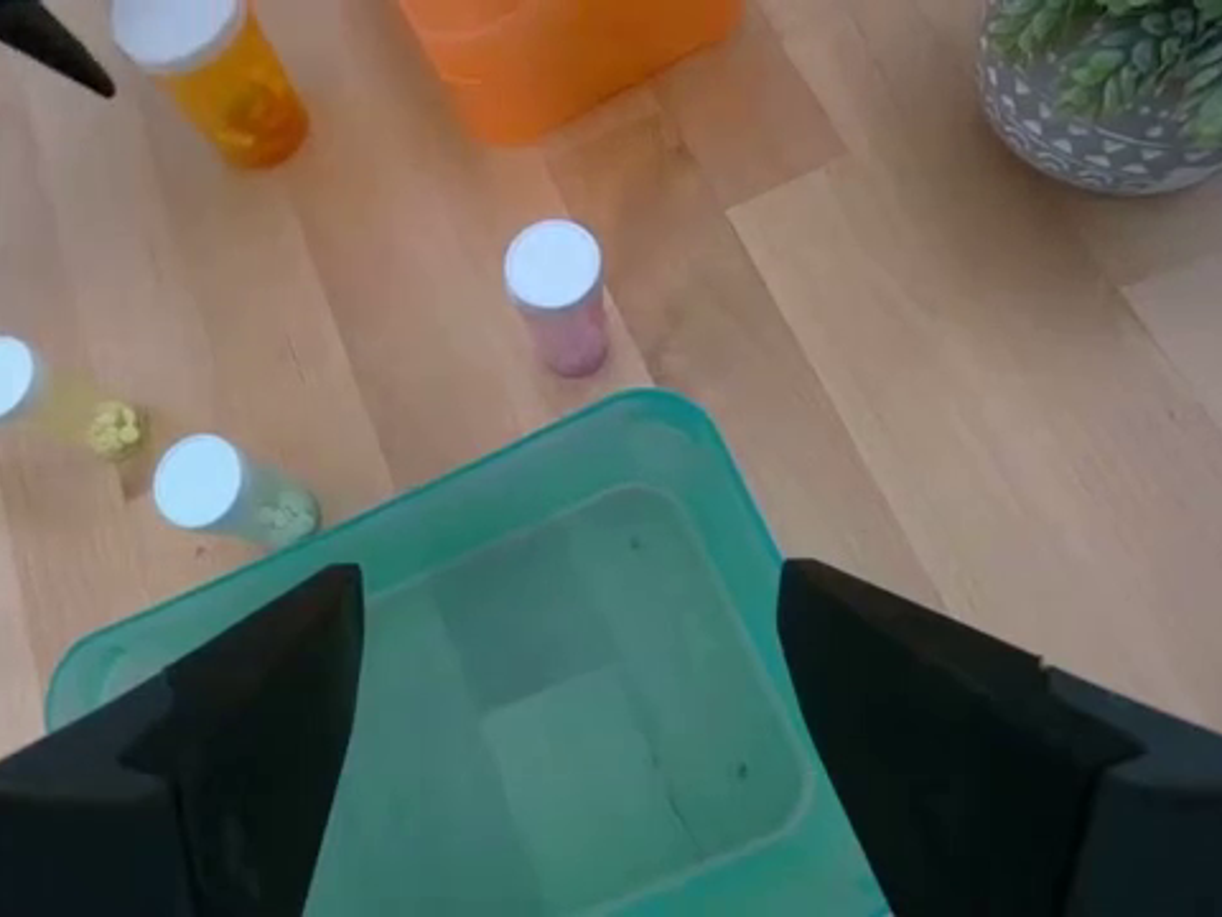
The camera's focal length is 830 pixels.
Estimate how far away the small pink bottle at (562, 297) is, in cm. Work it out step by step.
True size ≈ 2.5 cm
Edges: (515, 303), (604, 293)
Size in pixels = √((604 − 515)² + (303 − 293)²) = 90 px
Depth = focal length × true size ÷ size in pixels = 830 × 2.5 ÷ 90 = 23.1 cm
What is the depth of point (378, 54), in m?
0.33
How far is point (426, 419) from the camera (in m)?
0.29
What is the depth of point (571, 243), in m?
0.22
